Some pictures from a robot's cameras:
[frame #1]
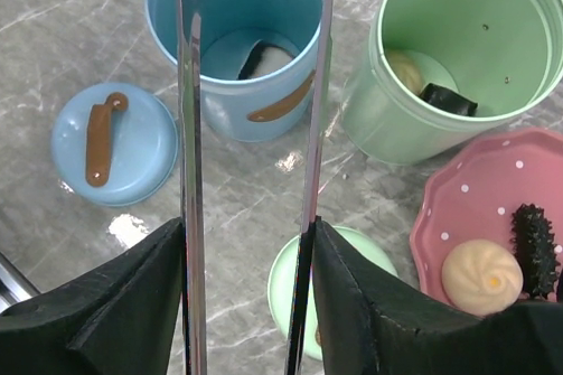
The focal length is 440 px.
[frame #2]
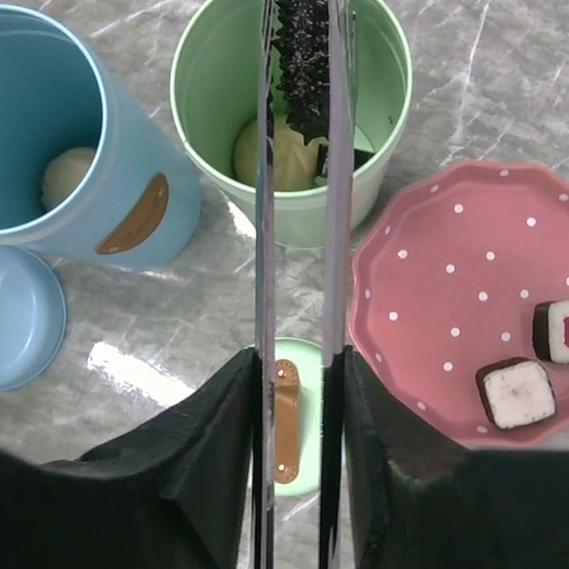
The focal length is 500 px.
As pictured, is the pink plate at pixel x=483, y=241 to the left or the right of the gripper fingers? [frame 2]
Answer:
right
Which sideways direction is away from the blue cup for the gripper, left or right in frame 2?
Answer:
right
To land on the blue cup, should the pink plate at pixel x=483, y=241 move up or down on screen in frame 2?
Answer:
up
